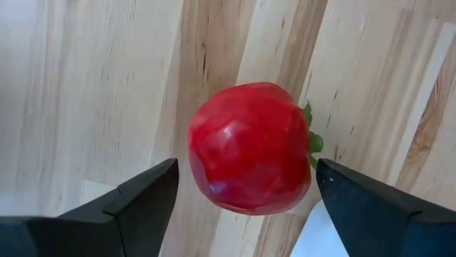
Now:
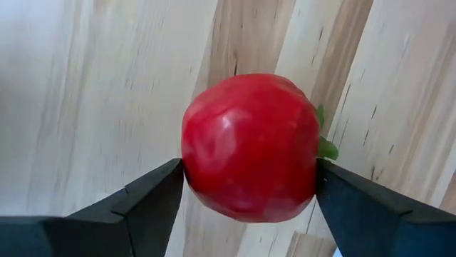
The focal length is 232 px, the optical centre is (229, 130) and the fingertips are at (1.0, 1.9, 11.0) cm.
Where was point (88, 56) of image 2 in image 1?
[64, 52]
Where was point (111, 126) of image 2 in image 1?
[90, 117]
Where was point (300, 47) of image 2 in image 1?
[264, 37]
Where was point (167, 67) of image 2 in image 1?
[140, 60]
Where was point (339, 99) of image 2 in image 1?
[302, 85]
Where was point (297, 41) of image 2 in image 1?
[261, 31]
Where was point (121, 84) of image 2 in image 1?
[97, 78]
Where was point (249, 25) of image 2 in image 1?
[215, 17]
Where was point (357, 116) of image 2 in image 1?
[319, 101]
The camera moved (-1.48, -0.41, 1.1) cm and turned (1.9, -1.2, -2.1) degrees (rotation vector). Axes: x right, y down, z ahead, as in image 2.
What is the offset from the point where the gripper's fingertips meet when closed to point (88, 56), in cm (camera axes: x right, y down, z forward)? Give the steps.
Same point in image 1: (64, 52)
Lens distortion: small
Without the rotation = (64, 52) rotated by (-1.9, 1.2, 2.1) degrees = (76, 56)
Shift in x = 76 - 88 = -12 px
Pixels from centre = 76 - 229 = -153 px
Depth = (focal length * move right - pixels from centre * move ahead) / shift = (232 * (-1.48) - (-153) * 1.1) / (-12) = (-343.36 - (-168.3)) / (-12) = -175.06 / (-12) = 14.6 cm
Right of the camera = (x - centre x) * depth / focal length = (88 - 229) * 14.6 / 232 = -8.9 cm
Down from the camera = (y - centre y) * depth / focal length = (56 - 130) * 14.6 / 232 = -4.7 cm
From the fingertips = (right, down, depth) - fingertips = (-8.9, -4.7, 14.6) - (1.0, 1.9, 11.0) = (-9.9, -6.6, 3.6) cm
Between the fingers? no
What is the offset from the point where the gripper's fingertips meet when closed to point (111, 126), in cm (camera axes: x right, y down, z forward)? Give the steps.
Same point in image 1: (90, 117)
Lens distortion: small
Without the rotation = (90, 117) rotated by (-1.9, 1.2, 2.1) degrees = (97, 120)
Shift in x = 97 - 111 = -14 px
Pixels from centre = 97 - 229 = -132 px
Depth = (focal length * move right - pixels from centre * move ahead) / shift = (232 * (-1.48) - (-132) * 1.1) / (-14) = (-343.36 - (-145.2)) / (-14) = -198.16 / (-14) = 14.2 cm
Right of the camera = (x - centre x) * depth / focal length = (111 - 229) * 14.2 / 232 = -7.2 cm
Down from the camera = (y - centre y) * depth / focal length = (126 - 130) * 14.2 / 232 = -0.2 cm
From the fingertips = (right, down, depth) - fingertips = (-7.2, -0.2, 14.2) - (1.0, 1.9, 11.0) = (-8.2, -2.1, 3.2) cm
Between the fingers? no
